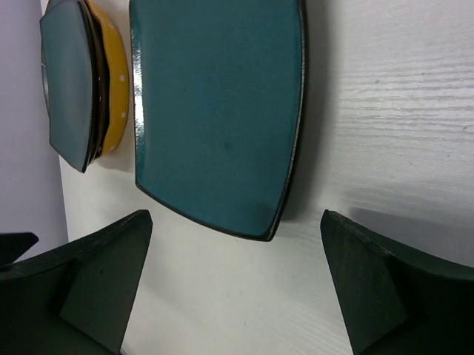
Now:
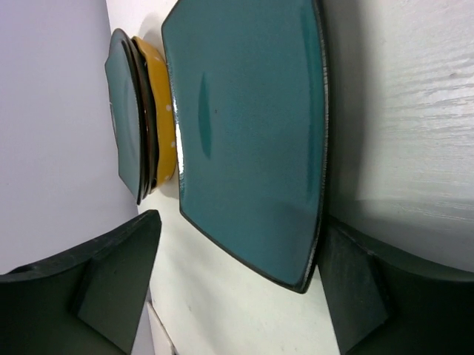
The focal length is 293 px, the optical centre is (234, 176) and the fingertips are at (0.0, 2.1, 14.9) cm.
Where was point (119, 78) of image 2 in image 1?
[61, 39]
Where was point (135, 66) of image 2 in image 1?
[90, 29]
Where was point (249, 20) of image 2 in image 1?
[231, 14]
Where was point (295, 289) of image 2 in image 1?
[261, 239]
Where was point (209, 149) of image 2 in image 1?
[176, 127]
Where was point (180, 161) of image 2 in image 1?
[138, 135]
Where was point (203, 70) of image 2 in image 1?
[175, 48]
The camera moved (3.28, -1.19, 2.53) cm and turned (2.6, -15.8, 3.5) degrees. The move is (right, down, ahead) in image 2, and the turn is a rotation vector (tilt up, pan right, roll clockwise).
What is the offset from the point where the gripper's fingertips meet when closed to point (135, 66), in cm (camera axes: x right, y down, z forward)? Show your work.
Match in image 1: (90, 29)
Lens distortion: small
With the camera's turn undone = (90, 29) rotated by (-2.6, 15.8, -3.5) degrees = (175, 63)
Disparity in x = 175 − 135 = 40 px
Pixels from centre = 175 − 234 = -59 px
Depth = (focal length × move right − pixels from centre × move ahead) / disparity = (293 × 3.28 − (-59) × 2.53) / 40 = (961.04 − (-149.27)) / 40 = 1110.31 / 40 = 27.8 cm
Right of the camera = (x − centre x) × depth / focal length = (135 − 234) × 27.8 / 293 = -9.4 cm
Down from the camera = (y − centre y) × depth / focal length = (66 − 176) × 27.8 / 293 = -10.4 cm
From the fingertips = (right, down, depth) − fingertips = (-9.4, -10.4, 27.8) − (0.0, 2.1, 14.9) = (-9.4, -12.5, 12.9) cm
Between the fingers? no
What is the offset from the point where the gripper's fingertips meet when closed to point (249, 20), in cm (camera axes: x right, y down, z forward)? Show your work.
Match in image 1: (231, 14)
Lens distortion: small
With the camera's turn undone = (231, 14) rotated by (-2.6, 15.8, -3.5) degrees = (303, 24)
Disparity in x = 303 − 249 = 54 px
Pixels from centre = 303 − 234 = 69 px
Depth = (focal length × move right − pixels from centre × move ahead) / disparity = (293 × 3.28 − 69 × 2.53) / 54 = (961.04 − 174.57) / 54 = 786.47 / 54 = 14.6 cm
Right of the camera = (x − centre x) × depth / focal length = (249 − 234) × 14.6 / 293 = 0.7 cm
Down from the camera = (y − centre y) × depth / focal length = (20 − 176) × 14.6 / 293 = -7.8 cm
From the fingertips = (right, down, depth) − fingertips = (0.7, -7.8, 14.6) − (0.0, 2.1, 14.9) = (0.7, -9.9, -0.3) cm
Between the fingers? no
